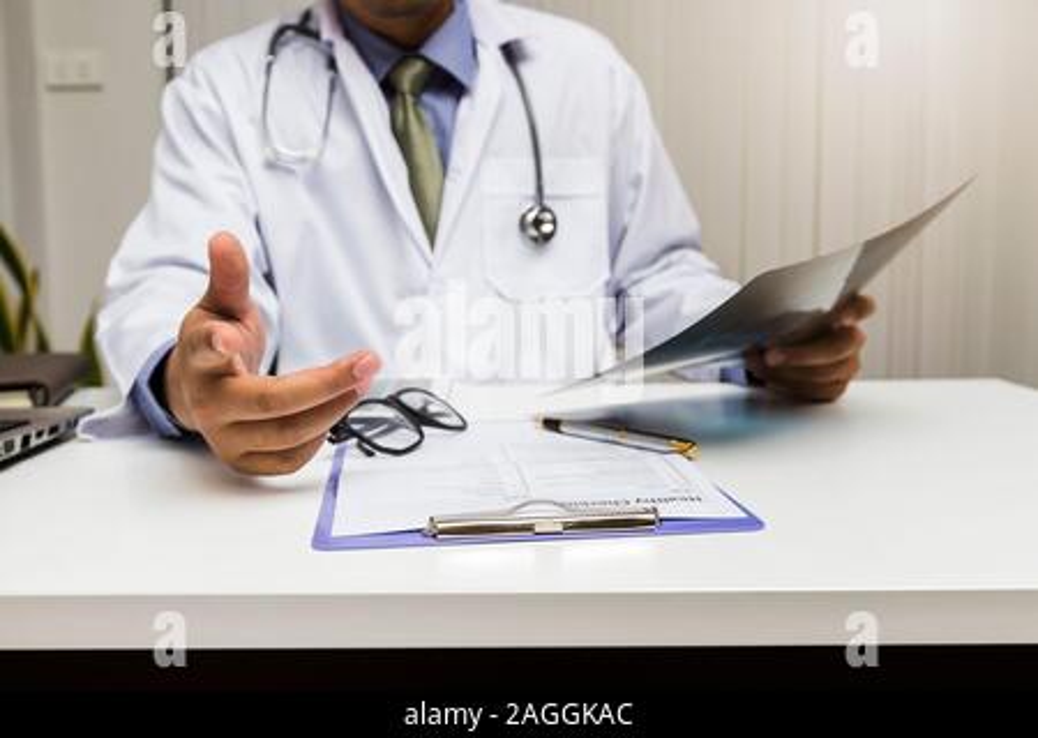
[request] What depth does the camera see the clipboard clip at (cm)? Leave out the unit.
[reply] 74.0
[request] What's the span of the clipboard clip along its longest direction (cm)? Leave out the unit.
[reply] 11.5
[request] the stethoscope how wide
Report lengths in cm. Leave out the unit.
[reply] 23.1
